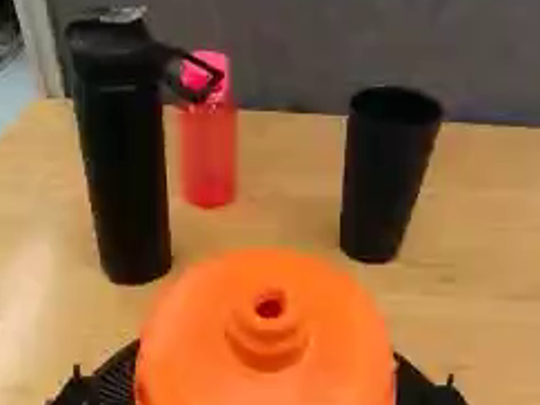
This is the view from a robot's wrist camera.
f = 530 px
How long is the open-mouthed black tumbler, measured along its longest visible side?
[1] 7.0 inches
[2] 10.9 inches
[3] 16.8 inches
[4] 4.5 inches
[1]
Is the breadth of the open-mouthed black tumbler smaller than 7 inches?
[1] Yes
[2] No
[1]
For this photo, is the black flask or the red bottle closer to the camera?
[1] the black flask
[2] the red bottle
[1]
Please report the distance between the lens and the open-mouthed black tumbler.
[1] 19.8 inches
[2] 51.2 inches
[3] 31.8 inches
[1]
